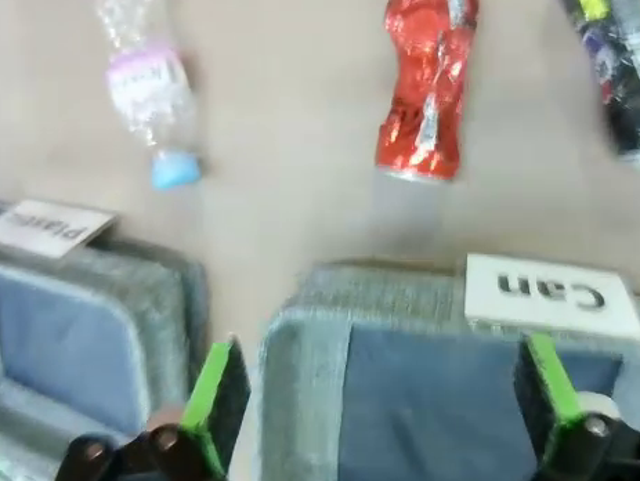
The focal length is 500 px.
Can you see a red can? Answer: yes
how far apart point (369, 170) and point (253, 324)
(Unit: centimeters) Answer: 14.8cm
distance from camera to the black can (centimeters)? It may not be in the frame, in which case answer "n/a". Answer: 24.4cm
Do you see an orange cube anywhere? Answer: no
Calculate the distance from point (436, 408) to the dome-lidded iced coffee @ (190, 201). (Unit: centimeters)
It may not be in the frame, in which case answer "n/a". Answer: n/a
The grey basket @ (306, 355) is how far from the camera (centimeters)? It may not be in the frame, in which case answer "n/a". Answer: 36.1cm
